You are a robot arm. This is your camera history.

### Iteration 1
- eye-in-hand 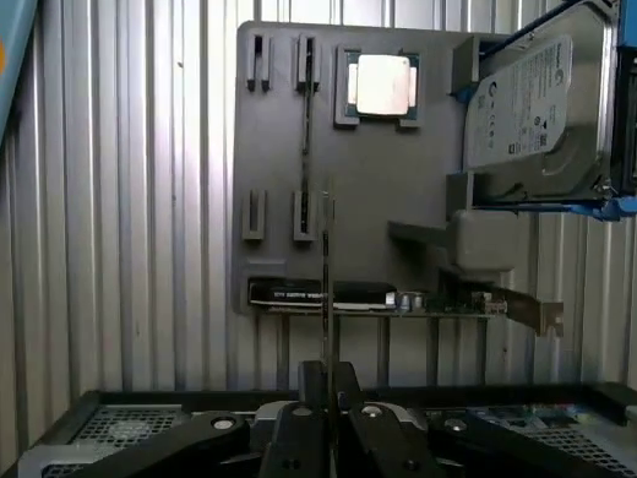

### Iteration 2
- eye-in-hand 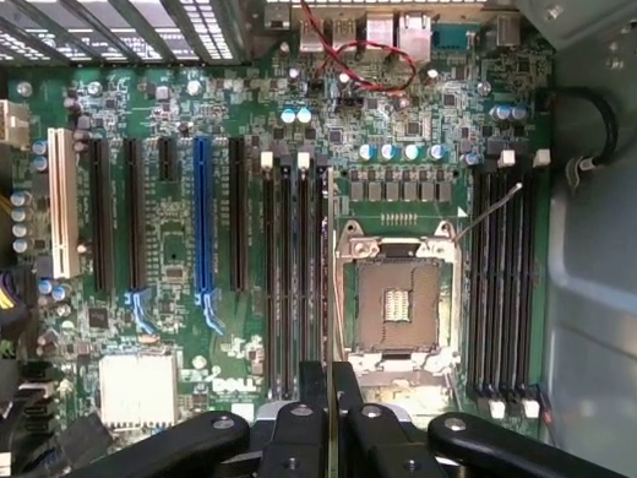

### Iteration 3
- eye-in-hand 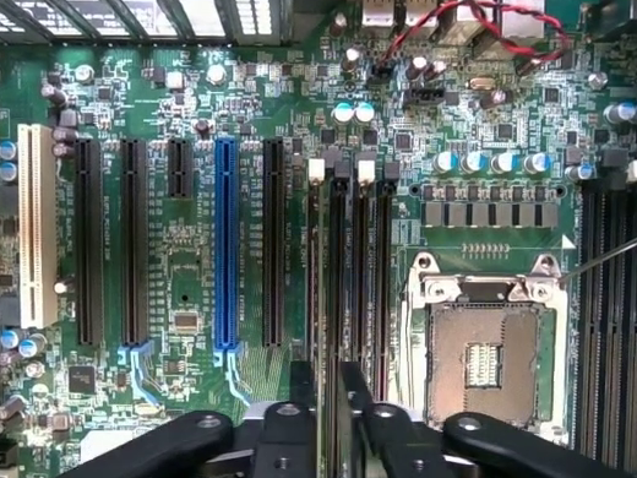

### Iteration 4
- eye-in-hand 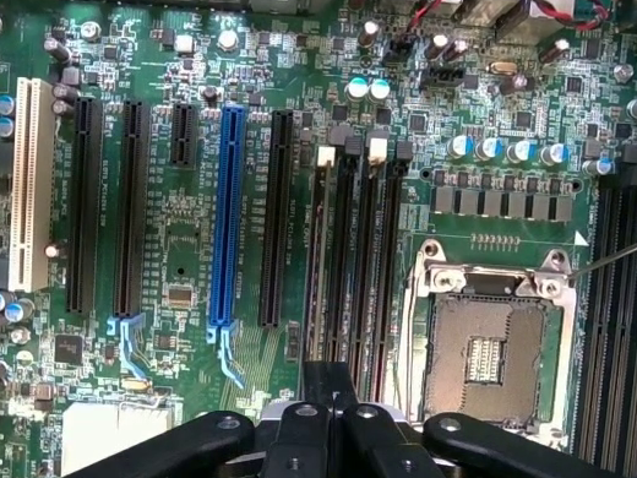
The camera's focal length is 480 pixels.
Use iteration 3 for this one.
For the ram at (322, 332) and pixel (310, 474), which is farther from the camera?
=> The ram at (322, 332) is more distant.
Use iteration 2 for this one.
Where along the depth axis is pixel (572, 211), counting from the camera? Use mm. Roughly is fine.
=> It's roughly 282 mm from the lens.
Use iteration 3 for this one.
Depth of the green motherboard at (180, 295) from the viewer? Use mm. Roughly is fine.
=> It's 215 mm away.
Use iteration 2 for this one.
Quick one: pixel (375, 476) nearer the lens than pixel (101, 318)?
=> yes
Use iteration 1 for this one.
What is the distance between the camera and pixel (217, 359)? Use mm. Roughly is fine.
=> Maybe 370 mm.
